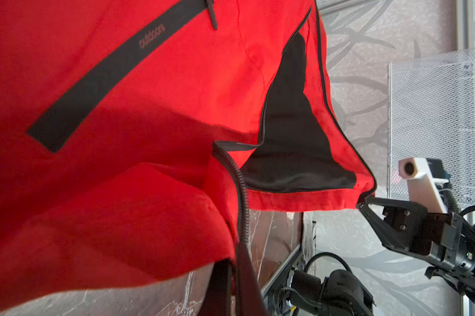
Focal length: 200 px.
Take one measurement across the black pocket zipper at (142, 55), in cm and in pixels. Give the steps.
Physical size ≈ 15.4 cm
Opposite edges: (35, 139), (213, 2)
Apparent size = sqrt((213 - 35)^2 + (139 - 2)^2) = 225 px
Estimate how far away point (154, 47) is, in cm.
13.1
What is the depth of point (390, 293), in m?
0.583
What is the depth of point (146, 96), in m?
0.129
